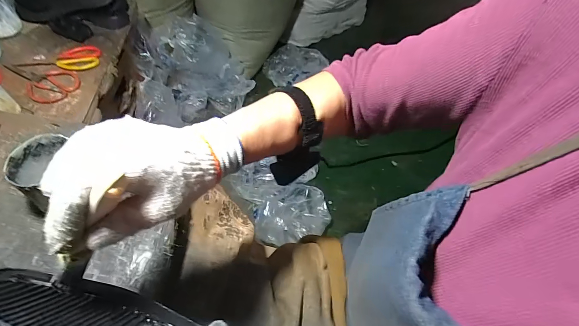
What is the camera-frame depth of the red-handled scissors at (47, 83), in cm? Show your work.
Edges: (3, 66), (81, 85)
Real size across the view ≈ 19.0 cm
Size in pixels = √((81 − 3)² + (85 − 66)²) = 80 px
Focal length ≈ 280 px
Depth = focal length × real size ÷ size in pixels = 280 × 19.0 ÷ 80 = 66.5 cm
